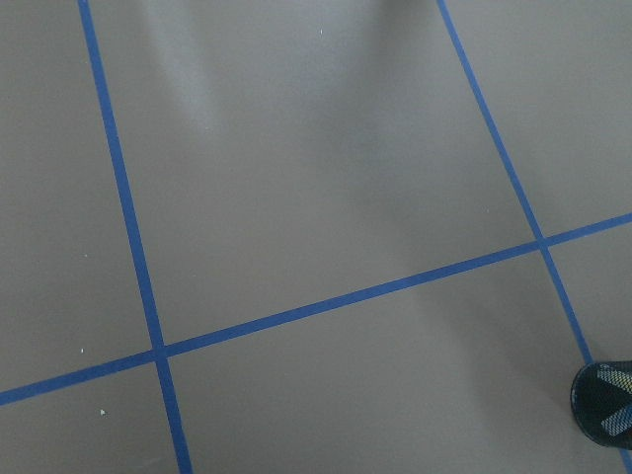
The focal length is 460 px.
What's the range from the camera to point <91, 104>?
(A) 277 millimeters
(B) 442 millimeters
Answer:
(B)
How far does point <393, 172> lie from the point of view of this shot?
(A) 1019 millimeters
(B) 484 millimeters
(C) 109 millimeters
(D) 230 millimeters
Answer:
(B)
Tell me how far into the scene point <617, 76> sits, measured from the camera.
(A) 948 millimeters
(B) 579 millimeters
Answer:
(B)
Tell me how much more distant point <388, 93> is than point <220, 365>.
(A) 54 millimeters
(B) 107 millimeters
Answer:
(B)
Order point <611, 231> and point <258, 204> by distance to the camera: which is closest?
(A) point <611, 231>
(B) point <258, 204>
Answer:
(B)
how far point <393, 172> from point <91, 104>
(A) 156 millimeters
(B) 80 millimeters
(C) 307 millimeters
(D) 41 millimeters
Answer:
(C)
